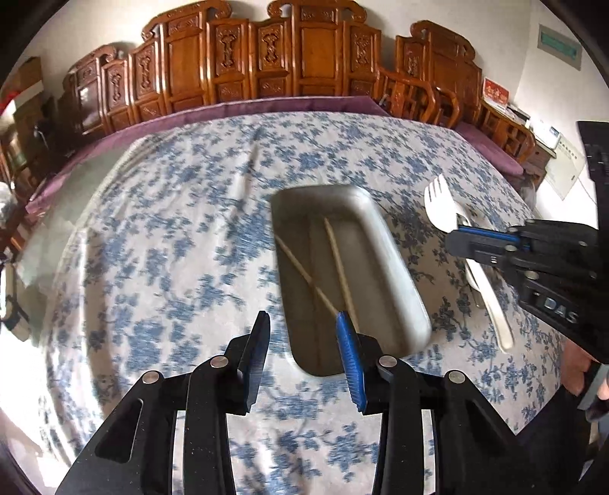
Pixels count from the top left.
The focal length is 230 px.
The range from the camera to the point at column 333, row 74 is 94.5cm.
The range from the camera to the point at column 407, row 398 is 6.0cm.
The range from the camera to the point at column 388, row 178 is 38.5cm.
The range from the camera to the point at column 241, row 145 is 43.8cm.
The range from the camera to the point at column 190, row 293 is 24.3cm.
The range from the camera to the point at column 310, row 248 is 28.3cm.
